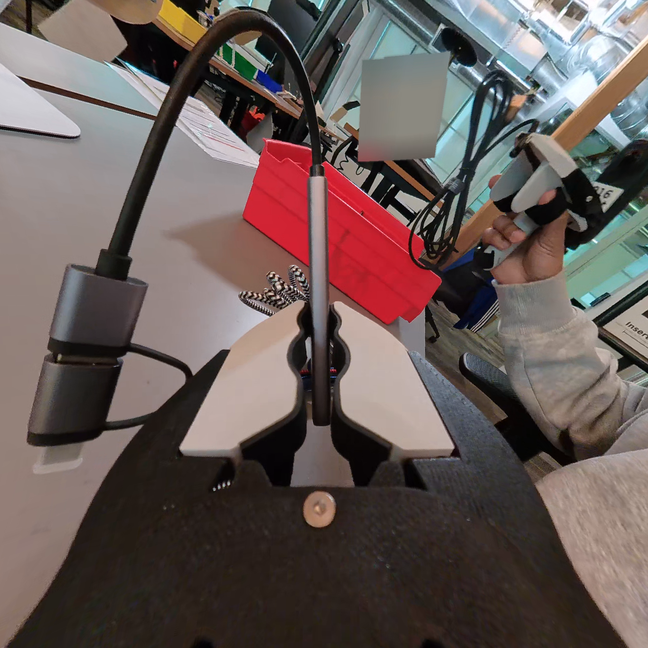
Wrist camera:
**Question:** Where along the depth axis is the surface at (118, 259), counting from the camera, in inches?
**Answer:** That's 3.0 inches.

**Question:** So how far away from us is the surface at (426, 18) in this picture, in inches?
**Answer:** The surface at (426, 18) sits about 182.4 inches away.

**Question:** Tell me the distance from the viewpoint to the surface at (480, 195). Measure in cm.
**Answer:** Somewhere near 459.6 centimetres.

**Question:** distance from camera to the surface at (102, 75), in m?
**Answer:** Close to 0.449 metres.

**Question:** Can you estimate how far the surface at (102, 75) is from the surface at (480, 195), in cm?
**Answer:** About 541.3 centimetres.

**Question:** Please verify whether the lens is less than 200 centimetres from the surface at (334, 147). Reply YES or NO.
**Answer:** NO

